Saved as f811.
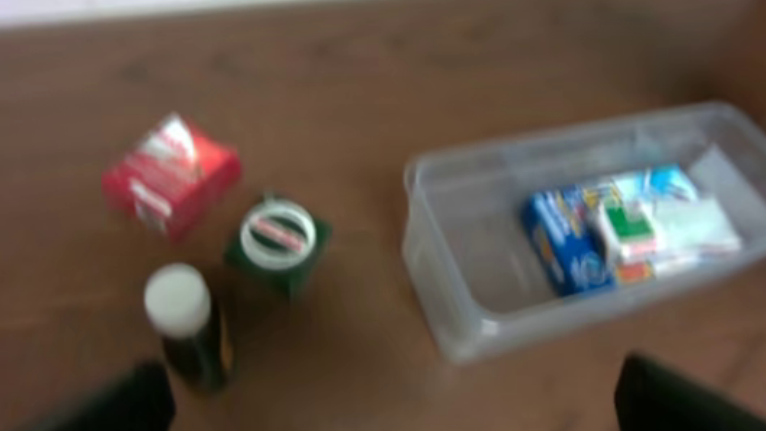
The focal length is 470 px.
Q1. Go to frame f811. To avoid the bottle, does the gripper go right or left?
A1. right

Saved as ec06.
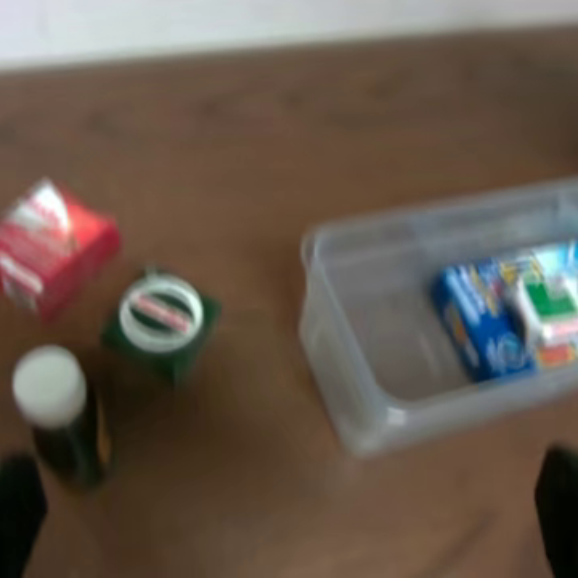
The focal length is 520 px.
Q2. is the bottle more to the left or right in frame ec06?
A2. left

